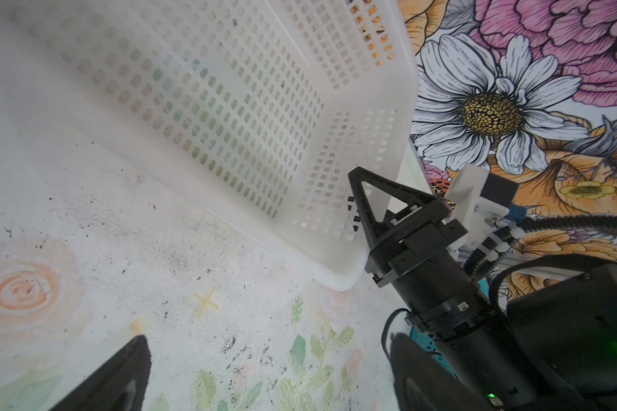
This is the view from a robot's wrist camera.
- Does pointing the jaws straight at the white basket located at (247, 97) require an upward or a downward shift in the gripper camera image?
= up
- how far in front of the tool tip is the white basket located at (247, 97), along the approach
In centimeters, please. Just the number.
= 22.7
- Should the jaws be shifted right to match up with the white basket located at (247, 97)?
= no
